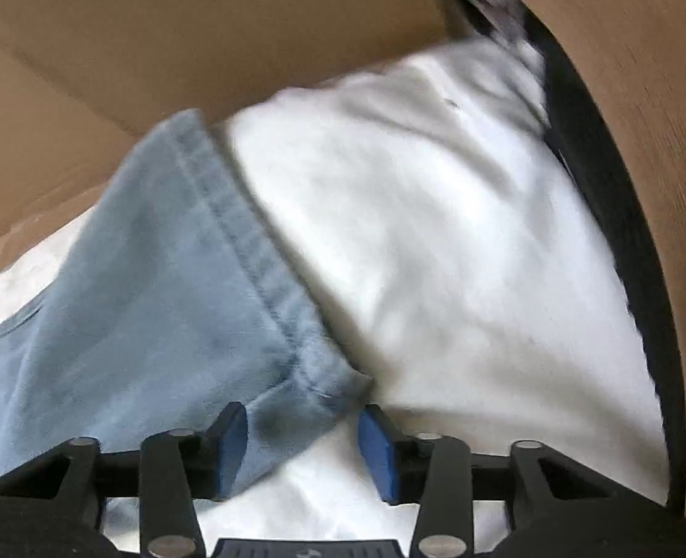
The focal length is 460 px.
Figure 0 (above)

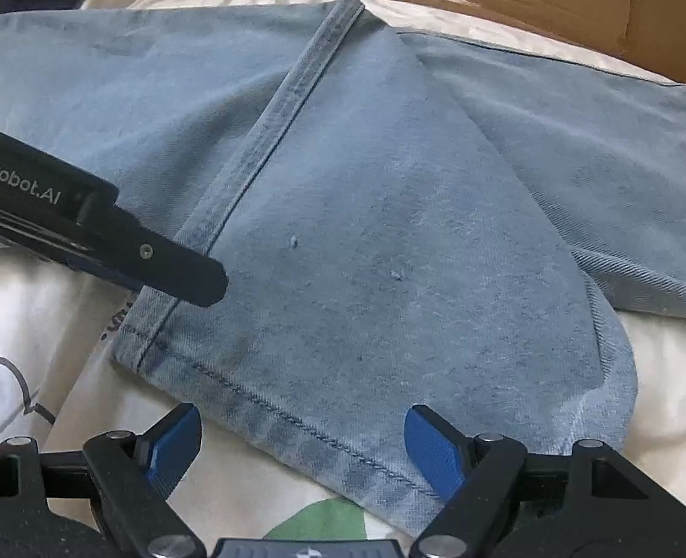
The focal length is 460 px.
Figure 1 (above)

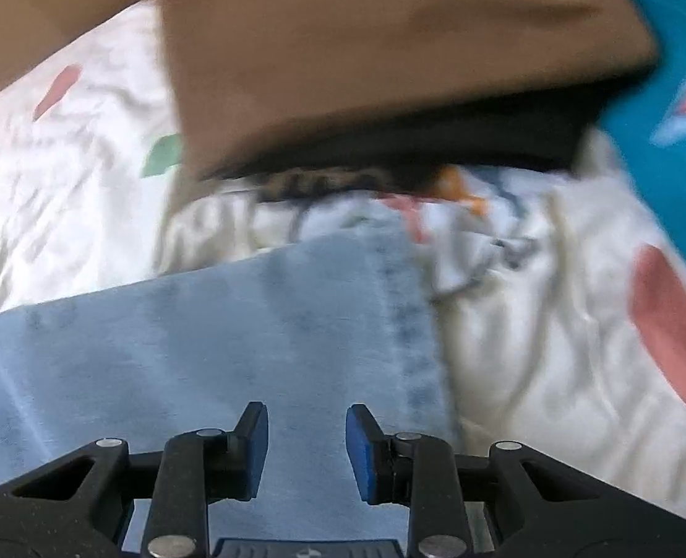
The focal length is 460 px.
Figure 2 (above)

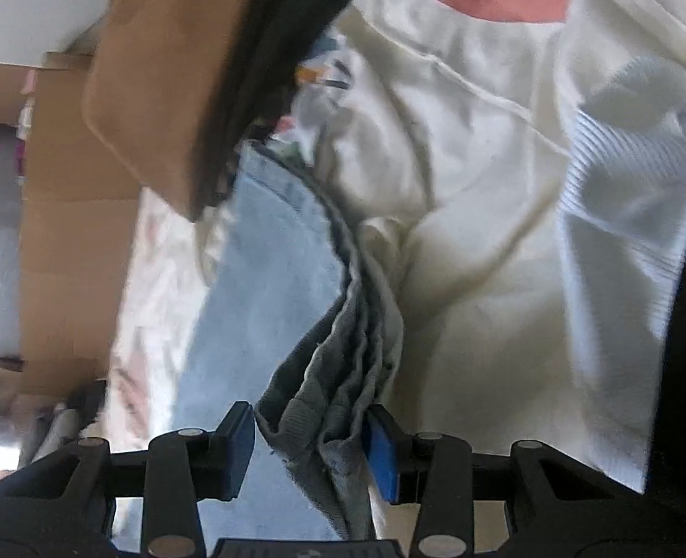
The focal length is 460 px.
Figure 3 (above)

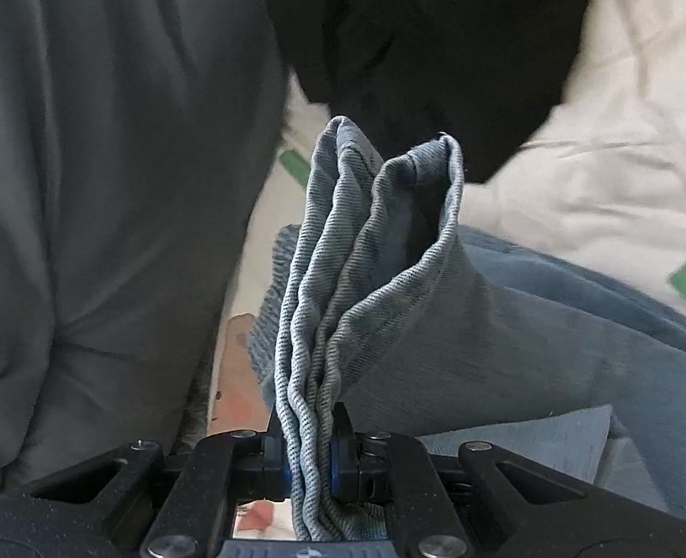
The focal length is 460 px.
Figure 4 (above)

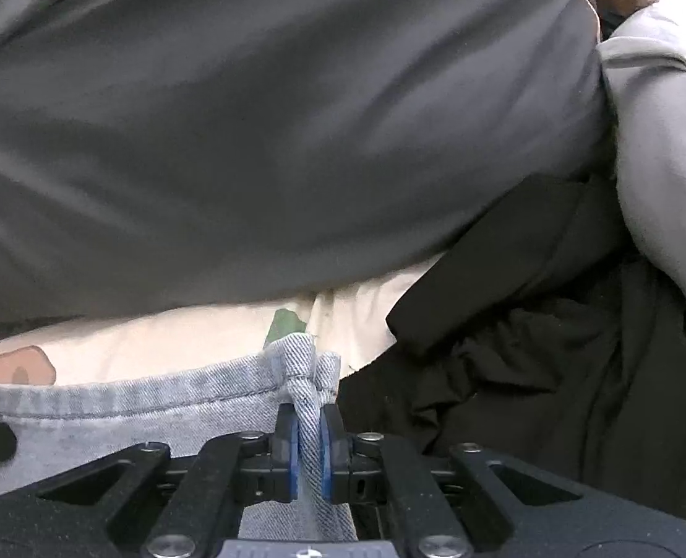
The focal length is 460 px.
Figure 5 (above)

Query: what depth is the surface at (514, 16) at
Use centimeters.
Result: 21.0 cm
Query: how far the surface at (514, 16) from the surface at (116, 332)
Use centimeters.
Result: 32.4 cm
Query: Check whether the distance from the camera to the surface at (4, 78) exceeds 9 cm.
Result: Yes
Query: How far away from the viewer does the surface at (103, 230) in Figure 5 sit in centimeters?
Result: 24.7 cm
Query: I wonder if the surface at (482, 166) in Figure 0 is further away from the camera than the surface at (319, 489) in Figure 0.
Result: Yes
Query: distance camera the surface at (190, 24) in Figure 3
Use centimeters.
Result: 25.7 cm
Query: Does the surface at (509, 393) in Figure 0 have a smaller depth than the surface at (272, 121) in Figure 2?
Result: Yes
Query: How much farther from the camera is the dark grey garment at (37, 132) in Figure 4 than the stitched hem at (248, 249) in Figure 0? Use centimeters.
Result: 11.9 cm
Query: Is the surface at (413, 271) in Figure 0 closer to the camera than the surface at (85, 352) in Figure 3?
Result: Yes
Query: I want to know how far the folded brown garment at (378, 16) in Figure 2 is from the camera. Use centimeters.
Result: 20.9 cm
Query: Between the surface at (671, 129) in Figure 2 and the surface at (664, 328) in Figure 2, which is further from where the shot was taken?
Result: The surface at (664, 328) in Figure 2
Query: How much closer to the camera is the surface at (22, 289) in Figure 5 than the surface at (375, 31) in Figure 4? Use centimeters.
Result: 7.5 cm
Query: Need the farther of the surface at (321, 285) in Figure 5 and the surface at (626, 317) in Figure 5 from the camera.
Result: The surface at (321, 285) in Figure 5
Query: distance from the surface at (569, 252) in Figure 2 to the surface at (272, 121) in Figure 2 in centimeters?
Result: 16.5 cm
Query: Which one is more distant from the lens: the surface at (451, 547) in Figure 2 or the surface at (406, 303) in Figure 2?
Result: The surface at (406, 303) in Figure 2
